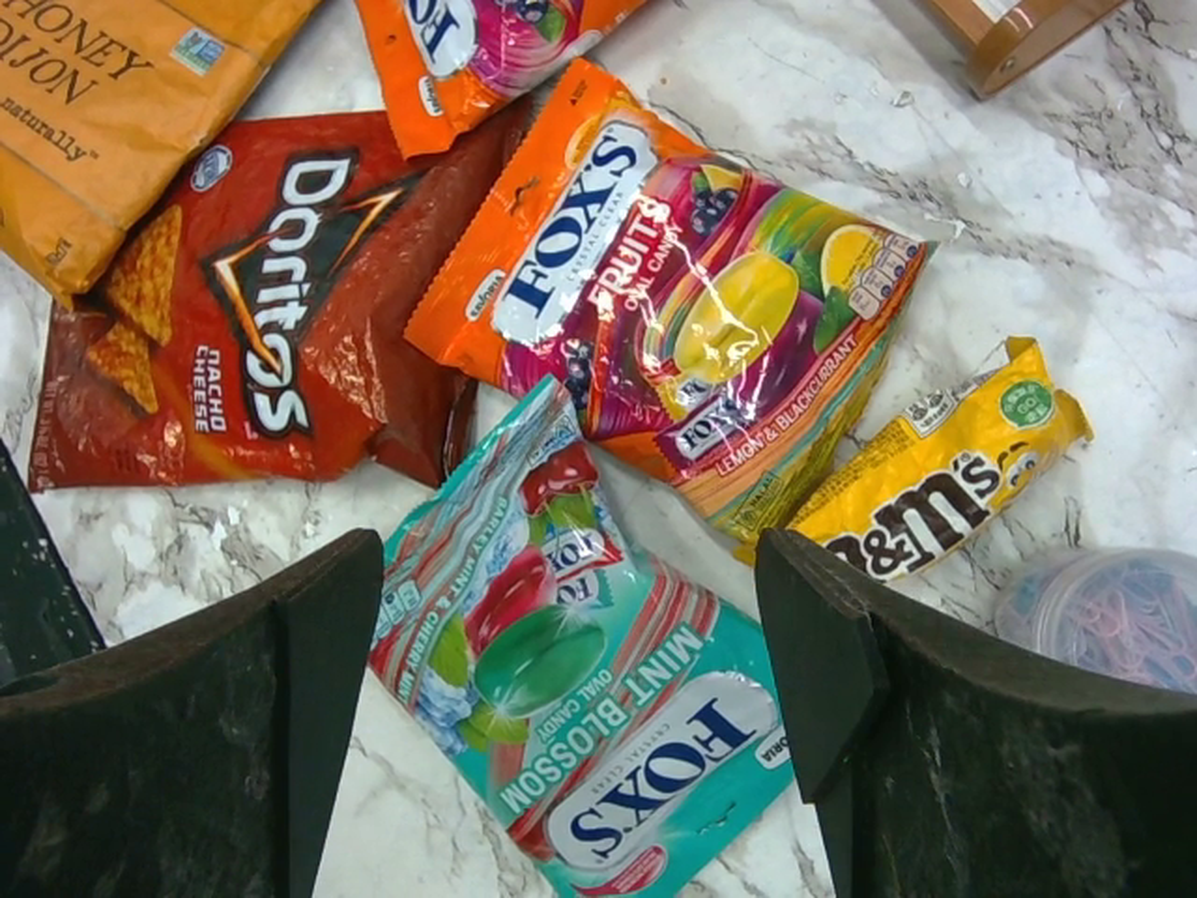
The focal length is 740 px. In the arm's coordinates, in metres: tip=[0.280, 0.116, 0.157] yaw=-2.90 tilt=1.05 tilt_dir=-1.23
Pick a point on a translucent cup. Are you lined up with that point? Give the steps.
Translucent cup: pixel (1106, 610)
Where the gripper would land if lowered straight down: (629, 553)
Gap right in the picture ≈ 0.144 m
Gap up in the picture ≈ -0.020 m
Picture right, in the arm's axes = (cos(yaw), sin(yaw)) = (cos(-2.90), sin(-2.90)) = (-0.971, -0.239)
Picture up, in the arm's axes = (-sin(yaw), cos(yaw)) = (0.239, -0.971)
Move = gap right * picture right + gap up * picture up = 0.144 * (-0.971, -0.239) + (-0.020) * (0.239, -0.971) = (-0.145, -0.015) m
Target = tip + move = (0.280, 0.116) + (-0.145, -0.015) = (0.135, 0.101) m
Length of the move = sqrt((-0.145)^2 + (-0.015)^2) = 0.146 m
Lined up (within 0.02 m)? 0.146 >= 0.02, so no
